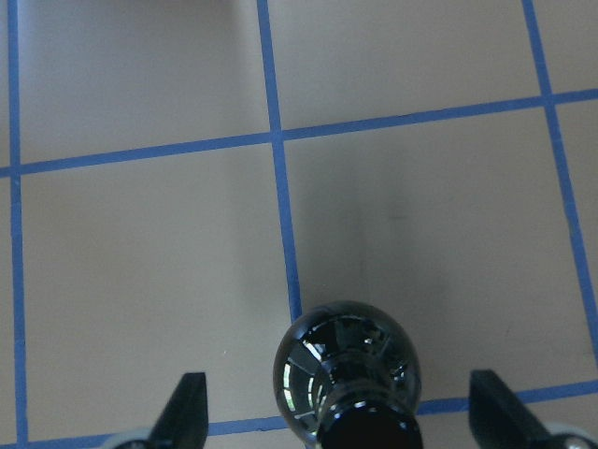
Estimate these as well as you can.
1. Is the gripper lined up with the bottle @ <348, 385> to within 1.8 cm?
Yes.
